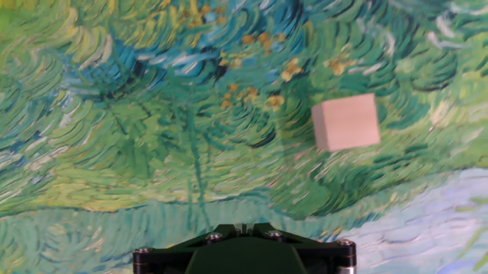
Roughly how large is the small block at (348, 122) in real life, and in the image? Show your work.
Actual size ~ 7.6 cm
Edge pixels: (314, 128), (377, 118)
Size in the image = sqrt((377 - 314)**2 + (128 - 118)**2) = 64 px
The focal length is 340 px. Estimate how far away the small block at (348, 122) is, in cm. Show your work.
Distance from the camera = focal length * actual size / size in the image = 340 * 7.6 / 64 = 40.4 cm
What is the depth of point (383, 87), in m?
0.465
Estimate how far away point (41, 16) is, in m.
0.445
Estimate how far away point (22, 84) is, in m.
0.445
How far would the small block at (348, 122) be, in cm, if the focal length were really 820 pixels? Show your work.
Distance from the camera = focal length * actual size / size in the image = 820 * 7.6 / 64 = 97.4 cm
